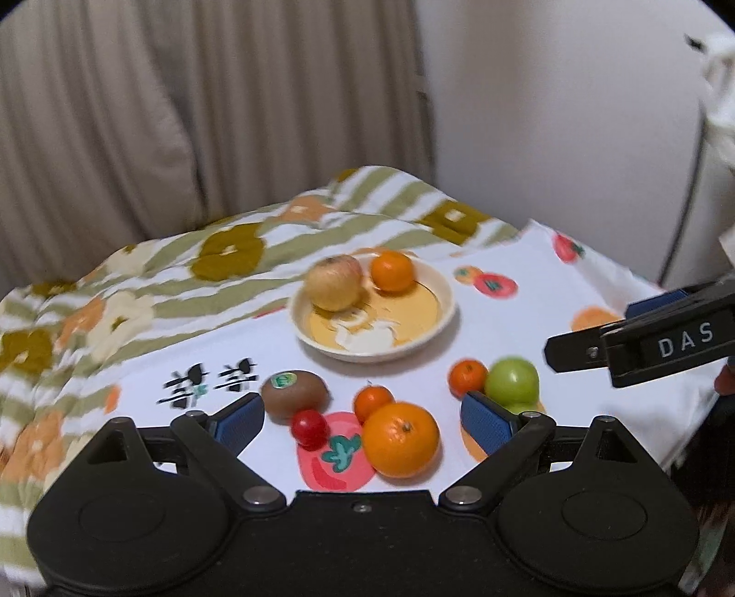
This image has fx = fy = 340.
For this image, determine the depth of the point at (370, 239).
The camera is 91.4 centimetres from the point at (370, 239).
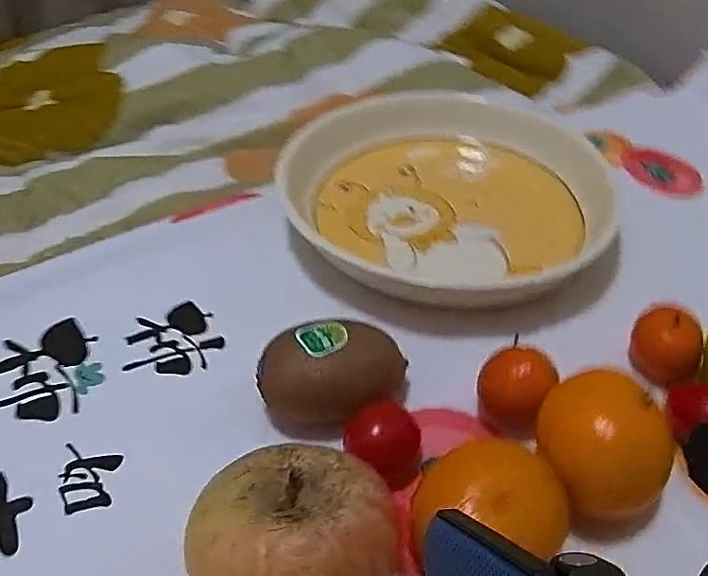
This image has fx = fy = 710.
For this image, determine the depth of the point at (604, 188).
The camera is 39.5 centimetres from the point at (604, 188).
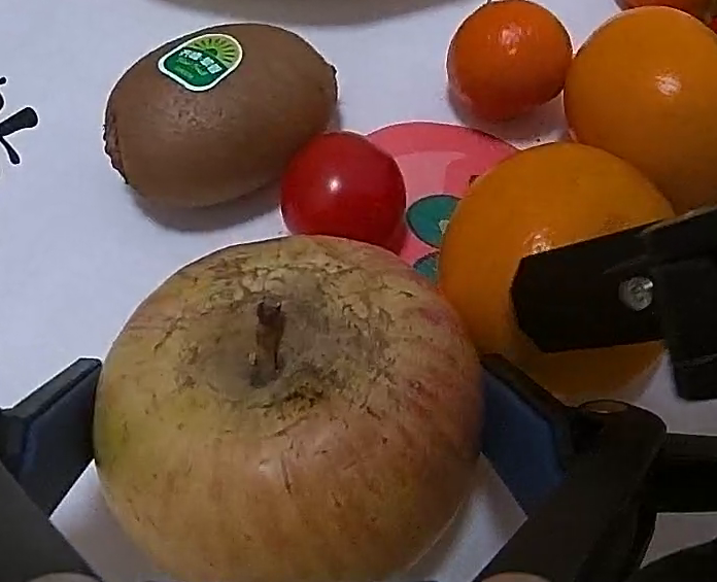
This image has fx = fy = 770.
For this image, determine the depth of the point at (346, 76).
The camera is 23.1 centimetres from the point at (346, 76).
